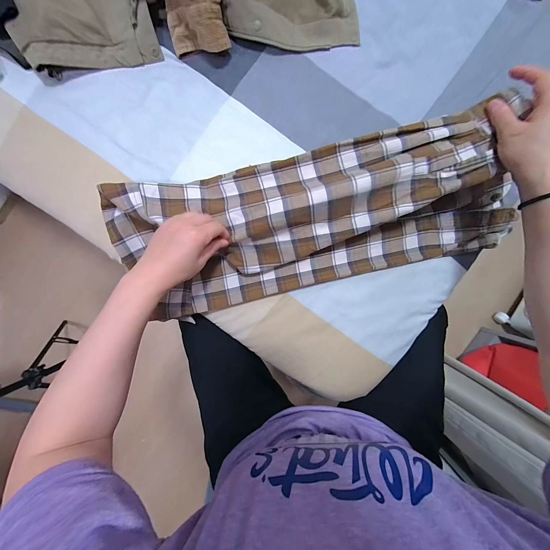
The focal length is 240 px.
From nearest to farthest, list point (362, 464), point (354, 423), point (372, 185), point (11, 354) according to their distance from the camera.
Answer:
point (362, 464)
point (372, 185)
point (354, 423)
point (11, 354)

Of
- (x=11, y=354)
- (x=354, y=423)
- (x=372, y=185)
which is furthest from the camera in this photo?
(x=11, y=354)

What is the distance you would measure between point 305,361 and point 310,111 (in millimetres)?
469

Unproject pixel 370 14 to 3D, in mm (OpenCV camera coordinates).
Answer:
(173, -472, 431)

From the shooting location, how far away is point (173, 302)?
0.434m

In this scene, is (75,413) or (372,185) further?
(372,185)

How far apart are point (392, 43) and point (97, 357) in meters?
0.684

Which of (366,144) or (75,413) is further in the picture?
(366,144)

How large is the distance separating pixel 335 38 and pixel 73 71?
0.482 metres

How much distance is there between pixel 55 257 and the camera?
127.2 cm

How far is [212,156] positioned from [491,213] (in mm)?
500

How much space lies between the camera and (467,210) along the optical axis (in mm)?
424

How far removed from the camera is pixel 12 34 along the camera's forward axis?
15.76 inches

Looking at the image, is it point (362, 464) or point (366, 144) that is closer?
point (362, 464)

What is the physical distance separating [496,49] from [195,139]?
1.879 ft

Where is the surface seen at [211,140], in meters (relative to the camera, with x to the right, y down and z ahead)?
(-0.118, -0.248, 0.440)

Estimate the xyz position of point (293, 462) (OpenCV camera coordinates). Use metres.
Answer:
(0.019, 0.192, 0.244)

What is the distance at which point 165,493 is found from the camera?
95.2 centimetres

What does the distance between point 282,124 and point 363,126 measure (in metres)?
0.148

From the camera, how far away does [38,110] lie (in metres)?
0.436

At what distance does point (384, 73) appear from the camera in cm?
43.6

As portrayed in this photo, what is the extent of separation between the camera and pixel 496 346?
90.4 cm

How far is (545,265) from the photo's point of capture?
294 millimetres
